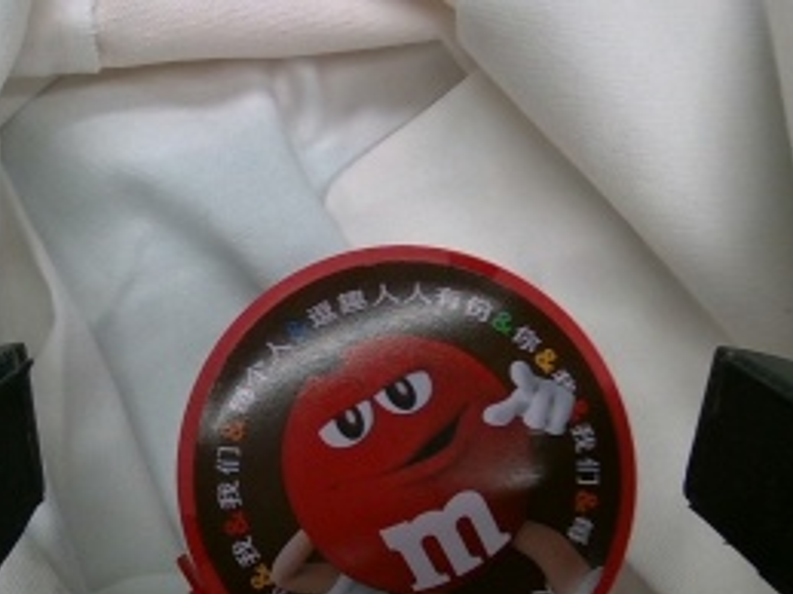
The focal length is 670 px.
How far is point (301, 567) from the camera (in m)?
0.090
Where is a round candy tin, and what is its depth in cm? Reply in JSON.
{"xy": [405, 451], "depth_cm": 9.1}
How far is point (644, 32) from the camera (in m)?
0.141
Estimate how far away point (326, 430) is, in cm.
9.1
